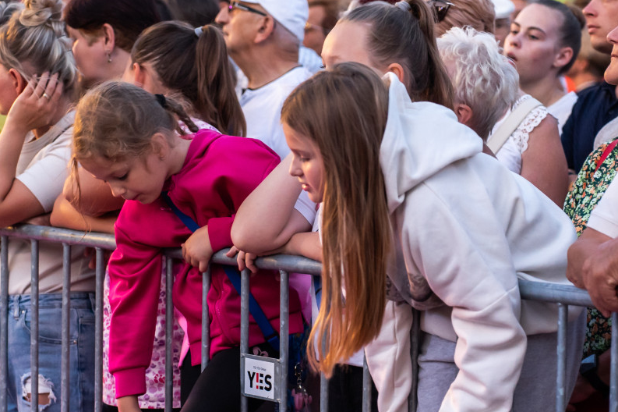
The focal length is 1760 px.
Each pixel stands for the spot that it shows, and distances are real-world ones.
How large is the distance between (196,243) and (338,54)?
807mm

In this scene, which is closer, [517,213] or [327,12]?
[517,213]

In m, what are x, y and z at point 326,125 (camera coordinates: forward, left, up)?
(4.44, -0.04, 0.20)

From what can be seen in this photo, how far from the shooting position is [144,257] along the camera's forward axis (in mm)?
6233

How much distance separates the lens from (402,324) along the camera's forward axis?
4907 mm

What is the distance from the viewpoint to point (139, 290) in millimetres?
6280

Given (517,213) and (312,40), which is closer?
(517,213)

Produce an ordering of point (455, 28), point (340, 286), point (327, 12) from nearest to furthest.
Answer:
point (340, 286) < point (455, 28) < point (327, 12)

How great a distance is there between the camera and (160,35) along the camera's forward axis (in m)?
7.16

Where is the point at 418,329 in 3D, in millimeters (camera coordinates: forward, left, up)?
(4977, -309, -350)

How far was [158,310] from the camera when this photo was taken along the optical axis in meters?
6.54

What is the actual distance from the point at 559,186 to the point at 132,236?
6.58 feet

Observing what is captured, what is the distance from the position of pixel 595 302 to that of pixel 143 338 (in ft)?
7.86

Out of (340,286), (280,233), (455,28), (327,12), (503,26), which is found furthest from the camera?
(327,12)

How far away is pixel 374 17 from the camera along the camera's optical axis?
569cm

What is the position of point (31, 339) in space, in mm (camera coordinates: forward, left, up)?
(7027, 1107, -533)

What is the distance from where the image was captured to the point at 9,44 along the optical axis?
7253 mm

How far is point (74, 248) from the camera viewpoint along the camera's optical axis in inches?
284

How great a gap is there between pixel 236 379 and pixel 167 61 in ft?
5.29

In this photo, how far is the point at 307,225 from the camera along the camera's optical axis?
5.83 meters

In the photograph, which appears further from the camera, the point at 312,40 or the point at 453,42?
the point at 312,40

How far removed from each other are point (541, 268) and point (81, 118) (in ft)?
6.21

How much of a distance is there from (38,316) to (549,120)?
227 centimetres
